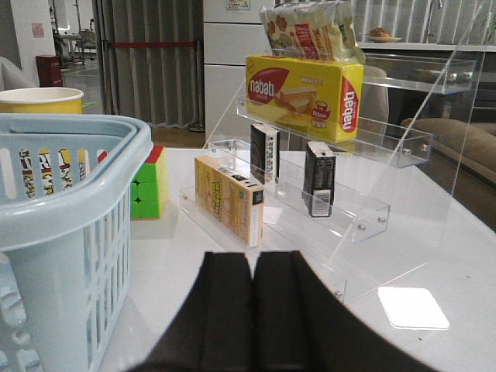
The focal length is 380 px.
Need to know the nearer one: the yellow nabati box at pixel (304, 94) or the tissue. Measured from the camera, the closer of the yellow nabati box at pixel (304, 94) and the tissue is the tissue.
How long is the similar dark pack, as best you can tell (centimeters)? Based on the photo, the length of the similar dark pack is estimated at 7.9 centimeters.
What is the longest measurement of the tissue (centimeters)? The physical length of the tissue comes to roughly 8.4 centimeters.
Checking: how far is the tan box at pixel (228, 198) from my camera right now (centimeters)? In camera coordinates, the tan box at pixel (228, 198) has a depth of 51.5 centimeters.
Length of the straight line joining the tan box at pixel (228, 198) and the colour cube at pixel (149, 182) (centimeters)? From the tan box at pixel (228, 198) to the colour cube it is 12.3 centimeters.
